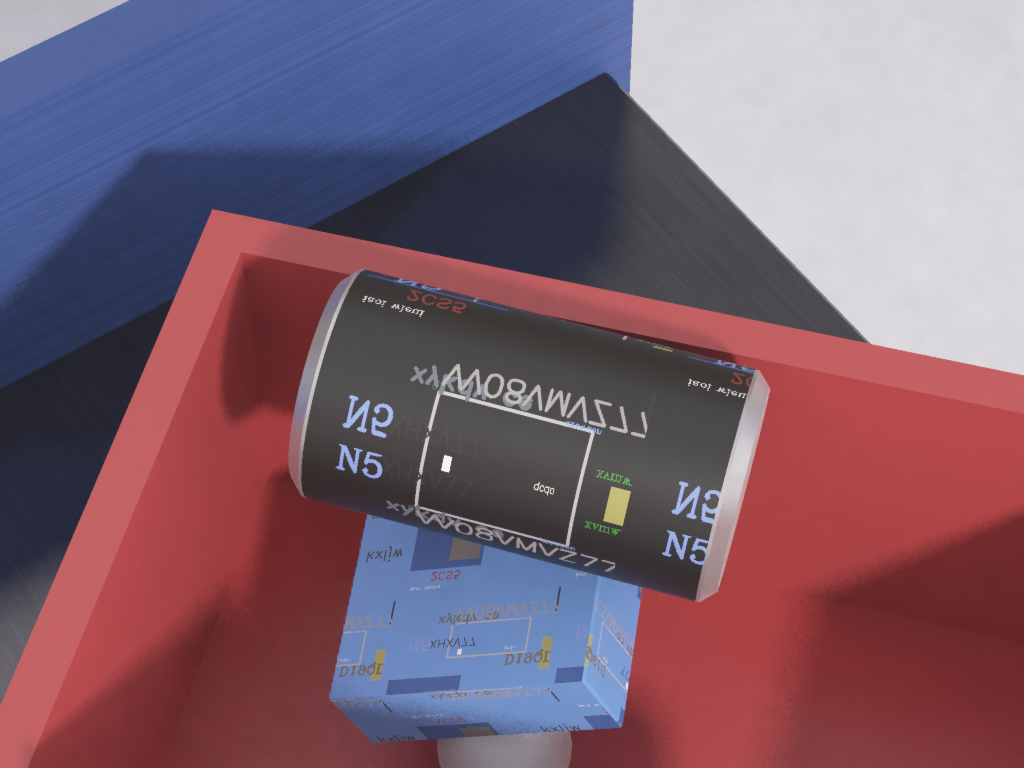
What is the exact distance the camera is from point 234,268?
0.803 m

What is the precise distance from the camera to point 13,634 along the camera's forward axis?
86.9 cm

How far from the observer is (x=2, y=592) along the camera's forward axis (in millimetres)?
879

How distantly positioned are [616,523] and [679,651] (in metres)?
0.136

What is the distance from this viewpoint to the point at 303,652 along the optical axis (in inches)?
33.92

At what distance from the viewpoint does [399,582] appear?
0.807 metres

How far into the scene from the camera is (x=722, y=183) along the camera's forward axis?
202.1cm

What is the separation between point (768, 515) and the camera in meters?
0.843

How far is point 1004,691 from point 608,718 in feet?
0.477

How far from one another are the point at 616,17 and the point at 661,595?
230mm

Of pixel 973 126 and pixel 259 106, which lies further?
pixel 973 126

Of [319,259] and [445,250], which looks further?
[445,250]

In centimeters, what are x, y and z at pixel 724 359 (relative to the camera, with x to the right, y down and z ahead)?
(6.1, -0.7, 78.7)

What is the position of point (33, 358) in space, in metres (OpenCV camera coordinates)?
(-0.160, -0.009, 0.925)

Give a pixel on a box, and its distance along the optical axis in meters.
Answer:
[478,641], 0.783 meters

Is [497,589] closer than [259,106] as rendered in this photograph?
Yes

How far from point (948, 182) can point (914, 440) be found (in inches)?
49.39

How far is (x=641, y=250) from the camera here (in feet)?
3.150
